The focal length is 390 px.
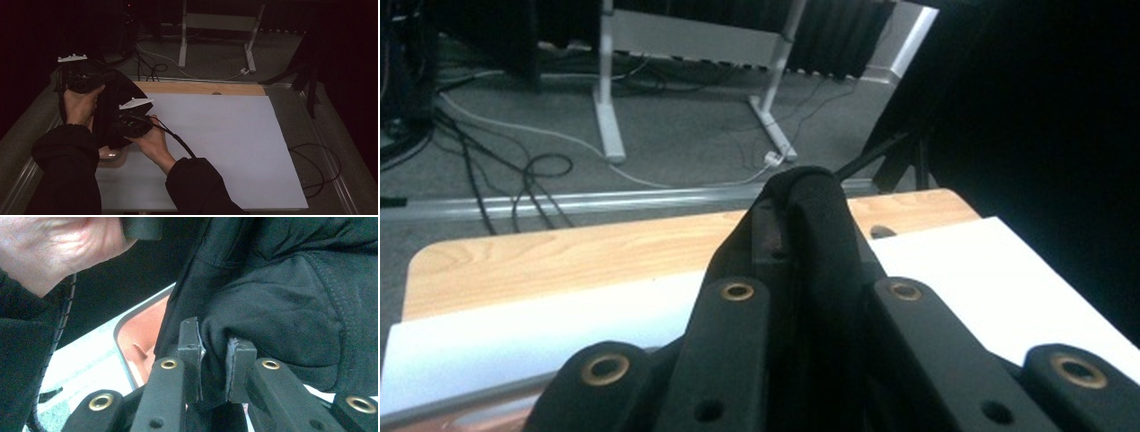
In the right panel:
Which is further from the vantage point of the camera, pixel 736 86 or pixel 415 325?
pixel 736 86

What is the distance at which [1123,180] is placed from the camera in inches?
38.47

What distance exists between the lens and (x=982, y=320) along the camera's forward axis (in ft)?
1.59

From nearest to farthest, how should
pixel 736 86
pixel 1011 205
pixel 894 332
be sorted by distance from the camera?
pixel 894 332 → pixel 1011 205 → pixel 736 86

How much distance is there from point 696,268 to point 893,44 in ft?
8.98

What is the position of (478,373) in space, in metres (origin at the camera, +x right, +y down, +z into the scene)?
(-0.209, 0.116, 0.288)

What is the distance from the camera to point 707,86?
2.00m

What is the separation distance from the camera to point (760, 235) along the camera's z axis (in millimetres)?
96

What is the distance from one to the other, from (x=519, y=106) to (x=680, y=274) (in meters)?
1.43

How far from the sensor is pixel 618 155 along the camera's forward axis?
1412mm

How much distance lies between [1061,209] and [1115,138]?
0.22 metres

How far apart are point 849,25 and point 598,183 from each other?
178.1 centimetres

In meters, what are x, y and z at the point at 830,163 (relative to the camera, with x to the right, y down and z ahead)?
(0.327, -0.243, 1.825)

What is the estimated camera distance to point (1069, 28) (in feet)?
3.66

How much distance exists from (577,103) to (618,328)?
4.942 ft

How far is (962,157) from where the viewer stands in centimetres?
144.8

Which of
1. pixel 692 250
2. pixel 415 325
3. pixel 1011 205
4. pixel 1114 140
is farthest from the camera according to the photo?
pixel 1011 205

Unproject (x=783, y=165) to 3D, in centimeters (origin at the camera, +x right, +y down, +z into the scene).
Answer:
(10.1, -21.7, 169.2)

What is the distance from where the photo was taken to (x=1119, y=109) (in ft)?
3.25

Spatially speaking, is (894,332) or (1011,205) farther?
(1011,205)

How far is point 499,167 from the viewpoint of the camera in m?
1.25

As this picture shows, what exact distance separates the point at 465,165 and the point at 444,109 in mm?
314

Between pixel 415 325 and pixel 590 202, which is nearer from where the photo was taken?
pixel 415 325
